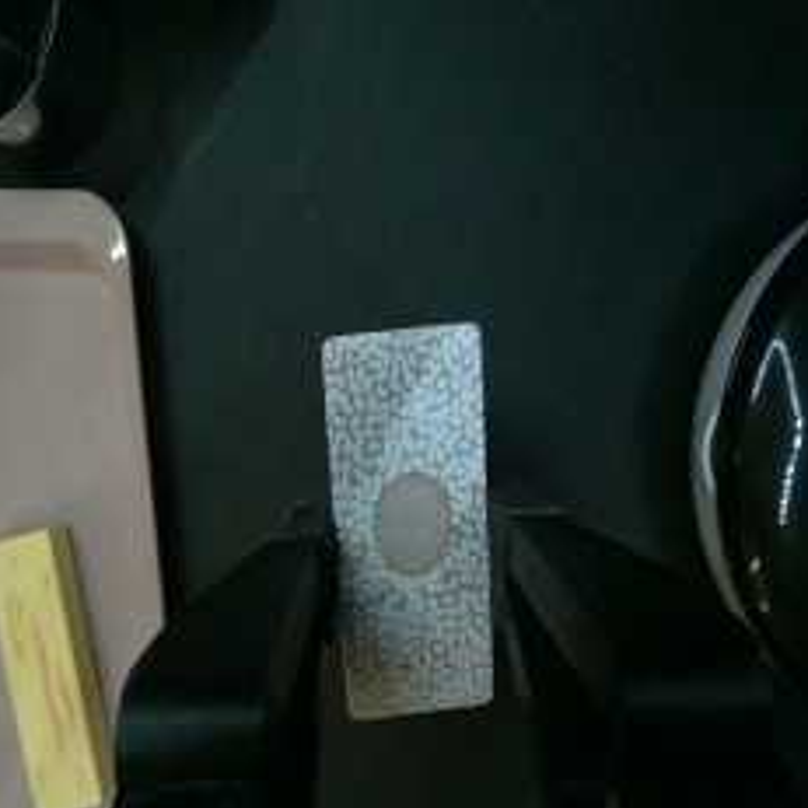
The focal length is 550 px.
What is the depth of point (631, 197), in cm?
17.7
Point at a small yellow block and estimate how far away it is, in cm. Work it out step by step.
Pixel: (33, 592)
Endpoints: (7, 680), (93, 663)
Size in the image = √((93 − 7)² + (680 − 663)²) = 88 px
Real size ≈ 2.9 cm
Distance from the camera = focal length × real size / size in the image = 550 × 2.9 / 88 = 18.1 cm
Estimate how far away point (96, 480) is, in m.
0.19
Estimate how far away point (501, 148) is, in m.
0.18
